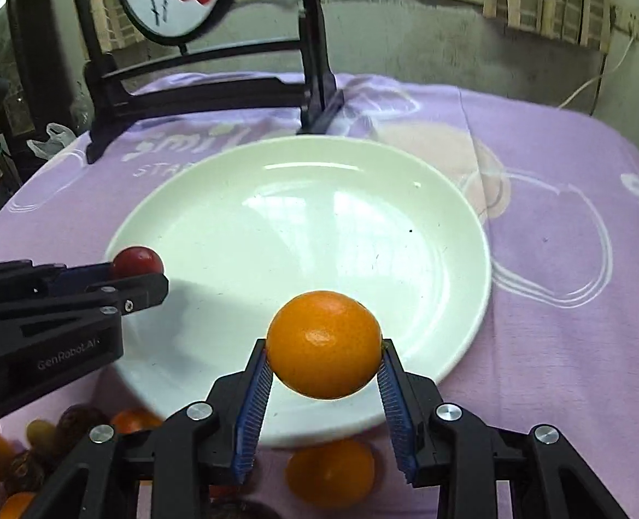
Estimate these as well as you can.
Prompt: Guess how far the black stand near (x=214, y=93) is from the lens. (in cm)
Response: Roughly 37.7 cm.

Prompt: Guess how far the spot at pixel (x=177, y=335) is from the lens. (in cm)
Response: Roughly 19.2 cm.

Prompt: Guess how far the round orange near (x=323, y=344) is from the lens. (in cm)
Response: Roughly 9.8 cm.

Prompt: Guess how far the purple cloth near (x=569, y=355) is from the lens. (in cm)
Response: Roughly 15.5 cm.

Prompt: Guess how far the spot at pixel (x=496, y=86) is from the lens. (in cm)
Response: Roughly 78.2 cm.

Prompt: Guess how far the spot at pixel (x=103, y=169) is from the lens. (in cm)
Response: Roughly 36.5 cm.

Prompt: distance camera the spot at pixel (x=296, y=459)
(in cm)
Response: It's 12.8 cm away.

Prompt: Of the spot at pixel (x=183, y=397) and the spot at pixel (x=459, y=416), which has the smaller depth?
Response: It looks like the spot at pixel (x=459, y=416) is nearer.

